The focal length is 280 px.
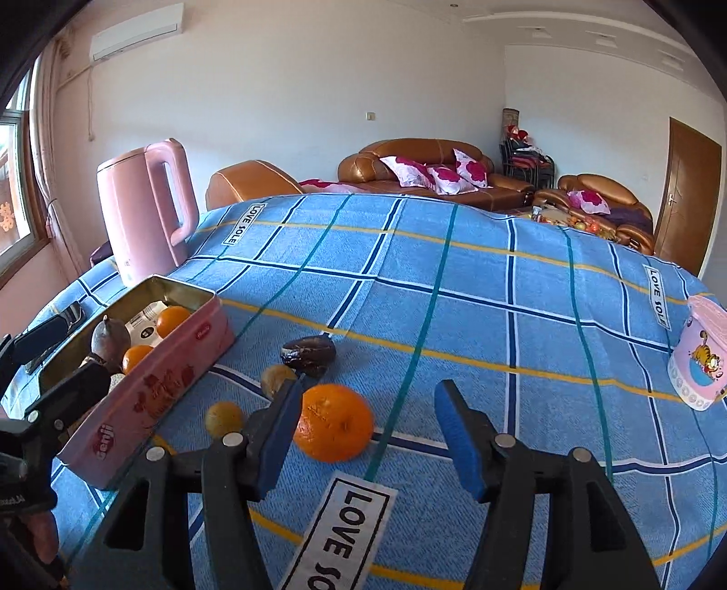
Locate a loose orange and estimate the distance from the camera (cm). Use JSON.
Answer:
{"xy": [333, 421], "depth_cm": 13.4}

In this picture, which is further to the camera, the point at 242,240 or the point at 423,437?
the point at 242,240

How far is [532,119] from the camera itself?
279.9cm

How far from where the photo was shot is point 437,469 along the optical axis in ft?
0.450

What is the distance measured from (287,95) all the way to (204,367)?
8.143ft

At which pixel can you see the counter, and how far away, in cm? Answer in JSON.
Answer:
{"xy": [499, 318], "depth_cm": 23.7}

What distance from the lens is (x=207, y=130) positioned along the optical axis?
5.126 ft

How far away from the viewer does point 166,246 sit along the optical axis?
1.144 feet

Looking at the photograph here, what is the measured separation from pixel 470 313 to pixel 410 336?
63 mm

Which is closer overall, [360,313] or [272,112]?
[360,313]

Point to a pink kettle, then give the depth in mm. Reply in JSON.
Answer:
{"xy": [146, 213], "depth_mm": 302}

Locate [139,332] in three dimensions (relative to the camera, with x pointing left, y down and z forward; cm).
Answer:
(26.0, 2.4, 24.1)

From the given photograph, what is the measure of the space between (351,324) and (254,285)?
0.449ft

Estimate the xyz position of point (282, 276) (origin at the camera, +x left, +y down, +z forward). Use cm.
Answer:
(9.8, -4.2, 31.2)

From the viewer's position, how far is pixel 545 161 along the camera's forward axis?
9.058 feet

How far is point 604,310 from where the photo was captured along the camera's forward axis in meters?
0.225

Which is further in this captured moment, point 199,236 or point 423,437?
point 199,236

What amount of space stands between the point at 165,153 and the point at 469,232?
16.97 inches

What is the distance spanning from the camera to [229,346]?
0.227 m

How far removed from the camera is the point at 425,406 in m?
0.175
